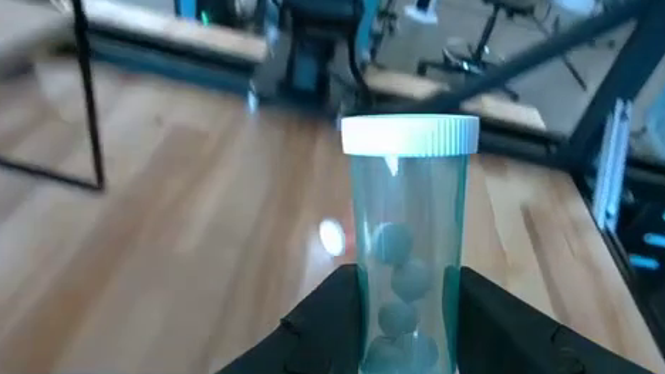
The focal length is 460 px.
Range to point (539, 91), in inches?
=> Looks like 118.1 inches.
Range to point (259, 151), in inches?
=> Looks like 19.5 inches.
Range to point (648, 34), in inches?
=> Looks like 18.3 inches.
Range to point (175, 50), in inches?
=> Looks like 24.0 inches.
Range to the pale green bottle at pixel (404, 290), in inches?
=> Looks like 3.5 inches.
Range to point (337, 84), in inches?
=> Looks like 22.6 inches.
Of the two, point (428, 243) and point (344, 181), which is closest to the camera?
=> That would be point (428, 243).
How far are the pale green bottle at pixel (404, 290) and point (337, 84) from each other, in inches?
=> The distance is about 19.9 inches.
